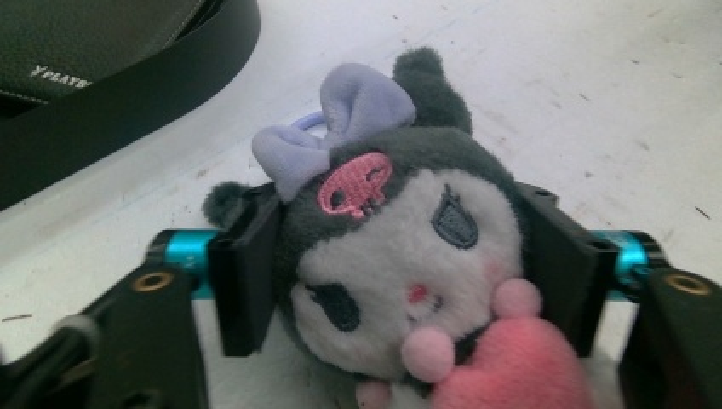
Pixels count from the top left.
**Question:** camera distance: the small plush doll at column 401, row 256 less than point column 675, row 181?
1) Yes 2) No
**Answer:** 1) Yes

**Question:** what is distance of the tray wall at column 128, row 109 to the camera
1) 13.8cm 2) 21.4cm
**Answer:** 1) 13.8cm

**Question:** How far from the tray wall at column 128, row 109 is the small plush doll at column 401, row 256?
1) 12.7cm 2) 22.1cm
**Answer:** 1) 12.7cm

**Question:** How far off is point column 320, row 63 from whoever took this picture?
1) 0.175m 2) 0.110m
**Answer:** 1) 0.175m

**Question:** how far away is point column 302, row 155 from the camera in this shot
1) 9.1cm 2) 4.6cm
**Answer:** 1) 9.1cm

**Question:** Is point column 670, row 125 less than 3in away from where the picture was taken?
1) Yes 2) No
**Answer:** 2) No

